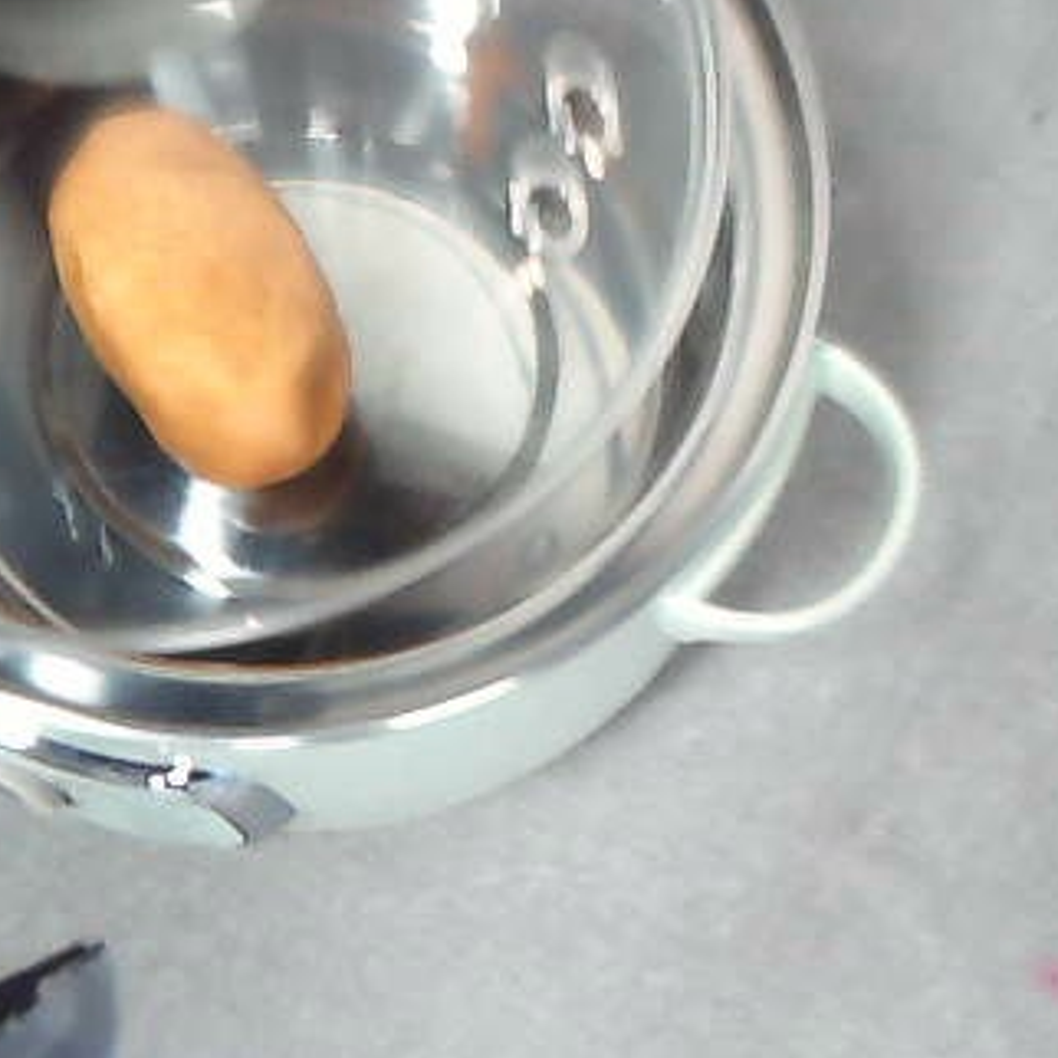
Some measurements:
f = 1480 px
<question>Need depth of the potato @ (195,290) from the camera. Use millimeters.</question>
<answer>About 323 mm</answer>
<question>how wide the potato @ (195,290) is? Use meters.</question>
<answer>About 0.052 m</answer>
